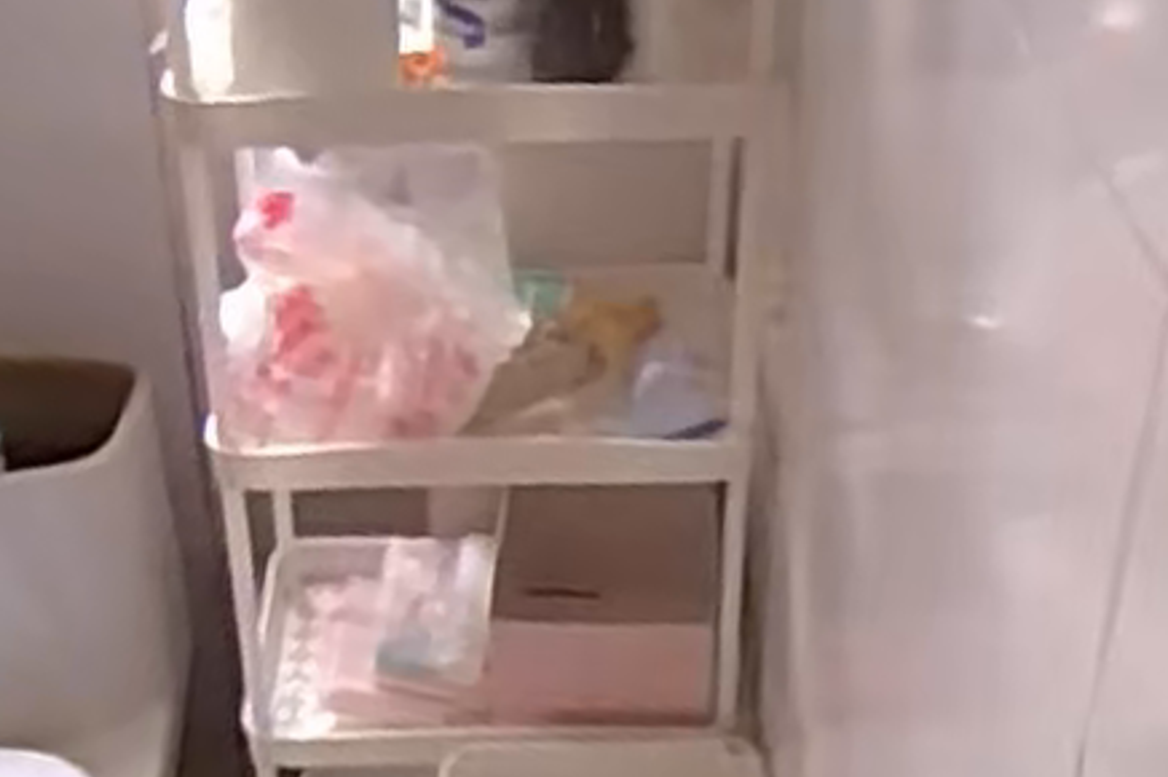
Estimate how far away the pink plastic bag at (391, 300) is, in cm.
116.4
